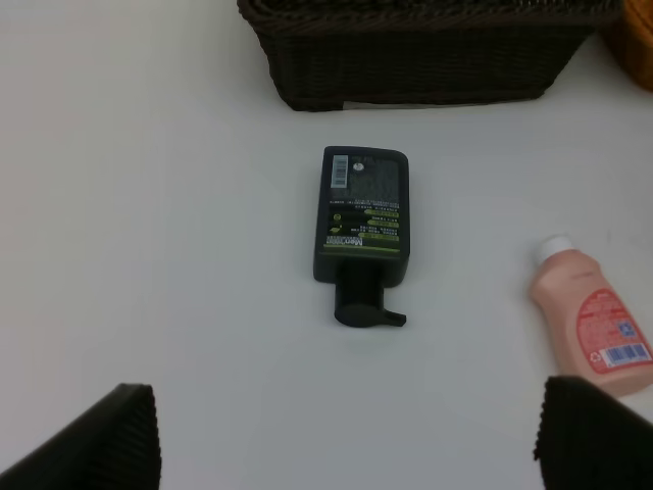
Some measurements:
Pick the farther one: the surface at (78, 319) or the surface at (143, 86). Answer: The surface at (143, 86) sits farther back.
Between the surface at (78, 280) and the surface at (169, 278), how far is it? A rough figure will do. Answer: That's roughly 6 cm.
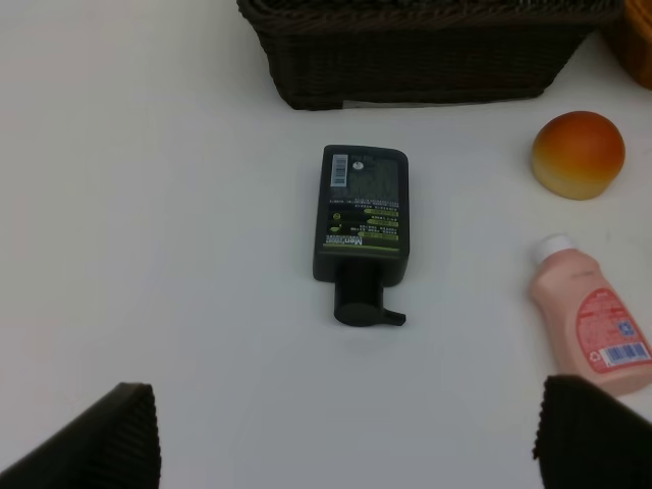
Pick the farther one: the surface at (621, 406) or the surface at (333, 233). Answer: The surface at (333, 233) sits farther back.
Between the surface at (537, 393) and the surface at (333, 233), how far is it? A rough figure will do. Answer: That's roughly 16 cm.
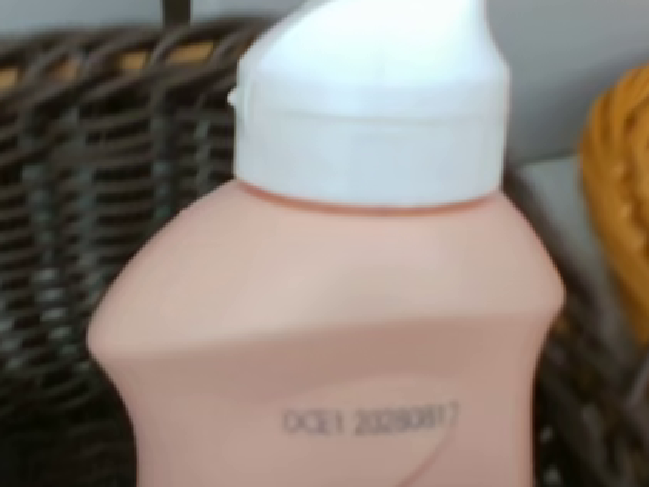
Pick the farther one: the surface at (131, 114) or the surface at (339, 273). Answer: The surface at (131, 114) sits farther back.
Between the surface at (392, 244) and the surface at (453, 469), how far is it? A rough figure will do. Answer: That's roughly 3 cm.
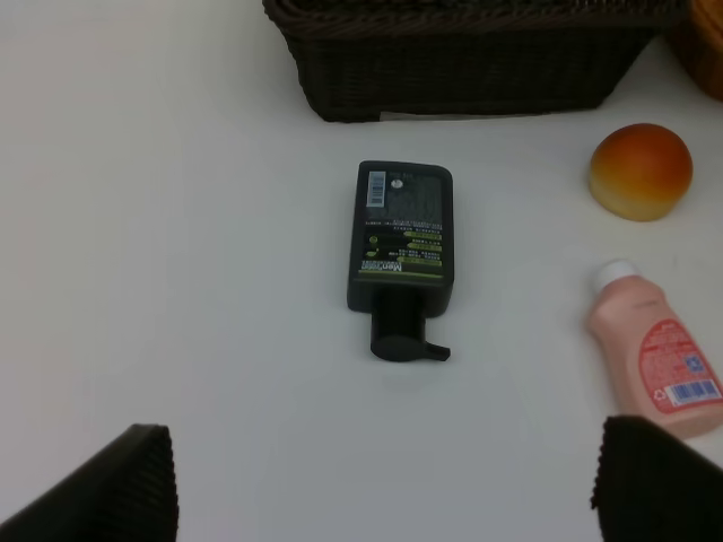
Pick the farther one: the surface at (453, 513) or the surface at (630, 178). Answer: The surface at (630, 178) sits farther back.
Between the surface at (444, 263) and the surface at (630, 178), how far is it? A rough figure will do. Answer: That's roughly 15 cm.
